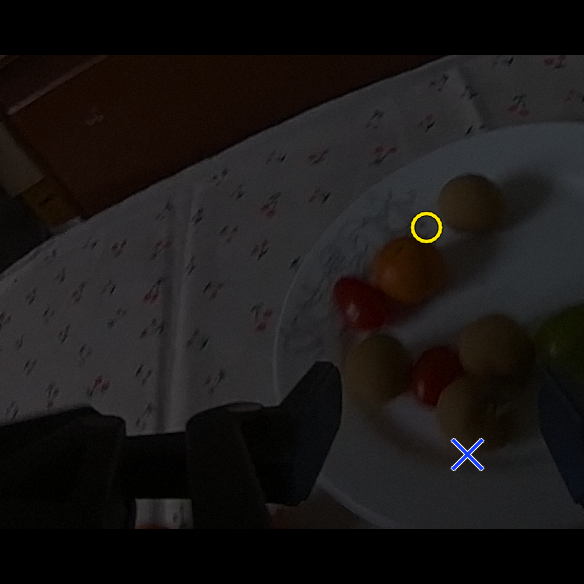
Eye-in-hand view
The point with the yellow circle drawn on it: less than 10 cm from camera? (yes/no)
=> No
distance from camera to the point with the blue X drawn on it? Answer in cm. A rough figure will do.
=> 23
